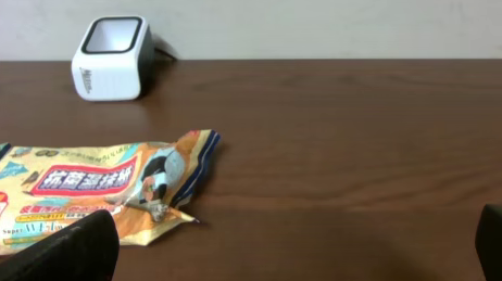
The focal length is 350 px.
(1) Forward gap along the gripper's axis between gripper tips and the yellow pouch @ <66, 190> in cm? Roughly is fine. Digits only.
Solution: 17
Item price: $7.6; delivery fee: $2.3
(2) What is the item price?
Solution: The item price is $7.6.
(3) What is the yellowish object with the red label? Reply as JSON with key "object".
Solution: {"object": "packaged pouch"}
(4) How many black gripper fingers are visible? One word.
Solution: Two
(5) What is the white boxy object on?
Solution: A dark brown tabletop
